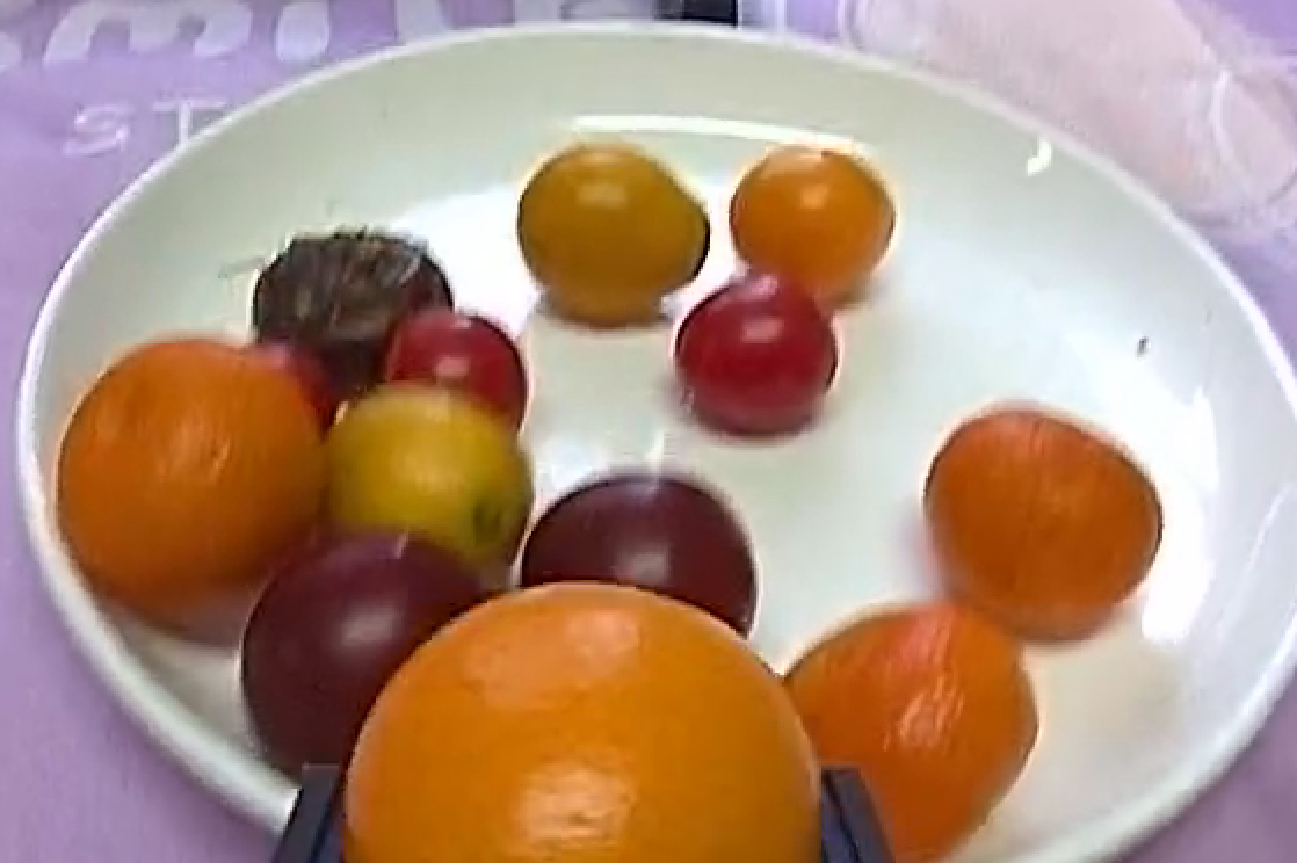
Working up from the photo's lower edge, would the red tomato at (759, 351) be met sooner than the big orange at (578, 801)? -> no
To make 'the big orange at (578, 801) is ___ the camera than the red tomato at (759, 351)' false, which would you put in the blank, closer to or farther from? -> farther from
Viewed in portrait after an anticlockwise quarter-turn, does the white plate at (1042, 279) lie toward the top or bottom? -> top
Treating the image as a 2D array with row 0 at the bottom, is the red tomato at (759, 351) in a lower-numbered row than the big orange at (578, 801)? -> no
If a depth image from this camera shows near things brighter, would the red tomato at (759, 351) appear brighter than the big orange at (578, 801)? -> no
